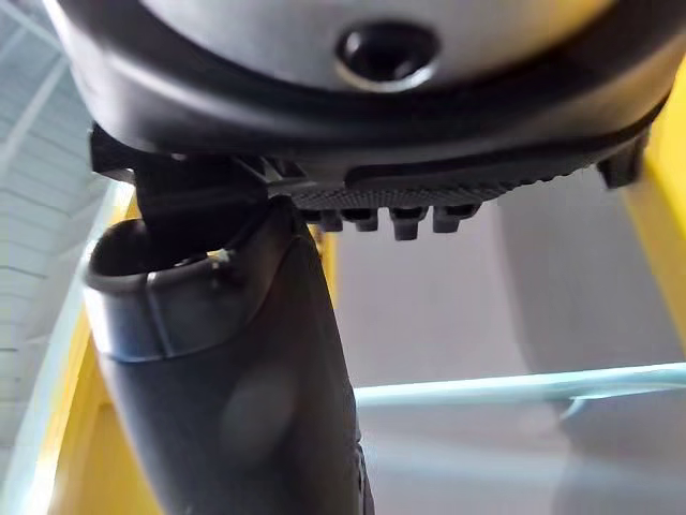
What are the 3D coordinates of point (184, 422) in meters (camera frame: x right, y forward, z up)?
(-0.032, 0.063, -0.031)

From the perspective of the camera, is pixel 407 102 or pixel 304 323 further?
pixel 304 323

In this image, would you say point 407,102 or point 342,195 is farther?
point 342,195

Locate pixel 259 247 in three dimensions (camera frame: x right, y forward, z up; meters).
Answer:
(-0.018, 0.064, 0.003)

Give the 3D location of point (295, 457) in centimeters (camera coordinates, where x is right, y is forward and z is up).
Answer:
(-1.2, 7.3, -4.4)

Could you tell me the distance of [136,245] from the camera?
0.225 ft

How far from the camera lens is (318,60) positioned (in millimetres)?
46

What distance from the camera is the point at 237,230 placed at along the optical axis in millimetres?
67

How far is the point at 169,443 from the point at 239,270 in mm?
39

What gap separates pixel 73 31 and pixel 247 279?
44 millimetres

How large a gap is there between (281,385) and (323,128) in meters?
0.051

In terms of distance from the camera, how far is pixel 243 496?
7.0cm

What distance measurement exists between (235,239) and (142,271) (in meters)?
0.022

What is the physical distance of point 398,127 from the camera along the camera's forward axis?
0.176 feet

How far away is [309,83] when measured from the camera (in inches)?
1.94

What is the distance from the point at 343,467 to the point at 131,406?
0.054 meters

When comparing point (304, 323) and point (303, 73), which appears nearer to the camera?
point (303, 73)

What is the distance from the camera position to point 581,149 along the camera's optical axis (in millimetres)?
61

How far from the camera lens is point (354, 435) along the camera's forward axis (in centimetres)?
9.5

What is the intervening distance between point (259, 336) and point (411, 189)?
0.048 m

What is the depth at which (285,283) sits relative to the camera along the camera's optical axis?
2.73 inches
